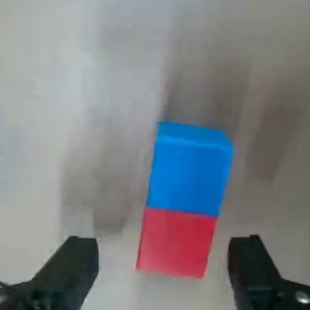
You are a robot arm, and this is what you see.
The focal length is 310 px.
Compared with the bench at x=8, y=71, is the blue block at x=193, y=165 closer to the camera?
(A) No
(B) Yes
B
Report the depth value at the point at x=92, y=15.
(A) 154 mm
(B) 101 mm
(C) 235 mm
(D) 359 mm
A
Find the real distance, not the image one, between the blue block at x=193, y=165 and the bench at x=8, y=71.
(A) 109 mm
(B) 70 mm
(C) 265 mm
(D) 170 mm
A
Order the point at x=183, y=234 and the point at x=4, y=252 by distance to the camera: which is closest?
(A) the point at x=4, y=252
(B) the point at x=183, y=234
B
